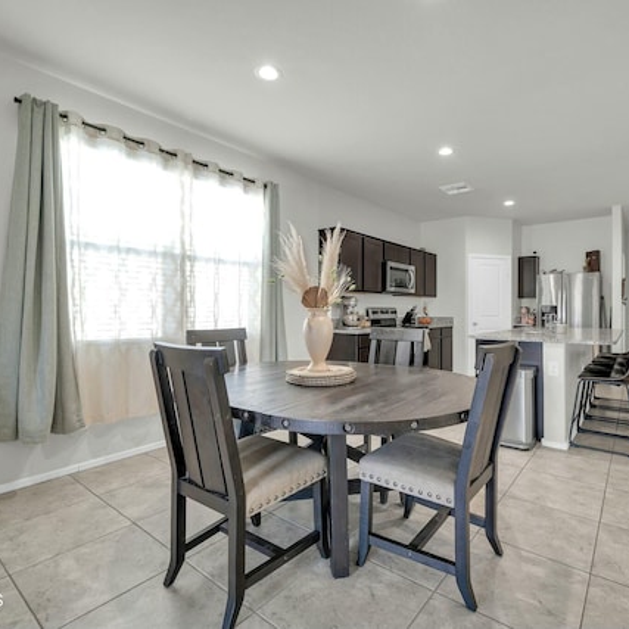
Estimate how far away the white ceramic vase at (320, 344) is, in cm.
199.4
